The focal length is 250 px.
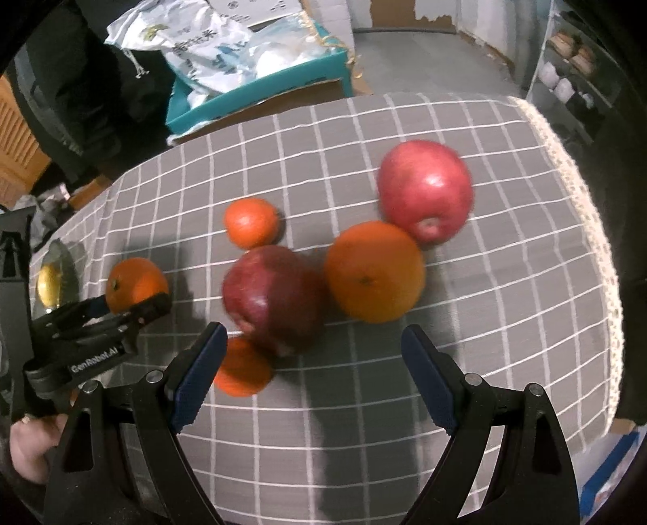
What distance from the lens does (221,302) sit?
0.207m

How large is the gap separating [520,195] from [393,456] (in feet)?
0.802

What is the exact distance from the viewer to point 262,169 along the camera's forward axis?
235 mm

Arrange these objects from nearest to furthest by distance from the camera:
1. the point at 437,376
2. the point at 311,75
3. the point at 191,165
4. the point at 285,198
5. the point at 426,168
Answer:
the point at 437,376 → the point at 426,168 → the point at 285,198 → the point at 191,165 → the point at 311,75

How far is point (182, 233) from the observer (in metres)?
0.236

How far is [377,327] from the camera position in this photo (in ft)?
0.576

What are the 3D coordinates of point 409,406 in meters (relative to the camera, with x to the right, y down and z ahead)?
(0.069, 0.104, 0.147)

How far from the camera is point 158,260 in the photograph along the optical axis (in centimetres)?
23.2

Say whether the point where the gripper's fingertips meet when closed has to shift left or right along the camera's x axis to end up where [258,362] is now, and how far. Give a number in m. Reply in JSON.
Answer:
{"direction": "left", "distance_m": 0.038}

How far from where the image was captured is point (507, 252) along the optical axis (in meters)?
0.161

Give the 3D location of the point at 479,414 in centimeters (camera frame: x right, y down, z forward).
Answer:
(4.9, 4.5, 5.1)

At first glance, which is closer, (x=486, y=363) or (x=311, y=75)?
(x=486, y=363)

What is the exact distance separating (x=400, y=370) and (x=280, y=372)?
0.295ft

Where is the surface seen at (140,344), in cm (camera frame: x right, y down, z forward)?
(-17.9, 8.6, 20.3)

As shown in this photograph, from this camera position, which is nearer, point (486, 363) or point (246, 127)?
point (486, 363)

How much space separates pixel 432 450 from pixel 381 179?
19.7cm

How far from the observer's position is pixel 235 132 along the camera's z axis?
0.786 feet

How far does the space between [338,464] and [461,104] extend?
0.345m

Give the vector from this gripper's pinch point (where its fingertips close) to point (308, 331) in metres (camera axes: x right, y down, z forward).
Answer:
(-0.004, 0.006, 0.018)

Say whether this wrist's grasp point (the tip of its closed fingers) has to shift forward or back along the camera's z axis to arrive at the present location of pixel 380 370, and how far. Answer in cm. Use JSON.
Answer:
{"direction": "forward", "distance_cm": 3.4}

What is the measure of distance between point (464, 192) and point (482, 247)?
7.0 cm

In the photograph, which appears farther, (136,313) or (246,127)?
(246,127)

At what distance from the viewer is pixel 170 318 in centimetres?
21.0

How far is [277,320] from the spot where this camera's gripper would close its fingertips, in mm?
23

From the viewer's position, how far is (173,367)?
2.87 inches

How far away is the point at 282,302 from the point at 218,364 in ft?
0.171

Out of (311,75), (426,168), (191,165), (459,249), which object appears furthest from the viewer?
(311,75)
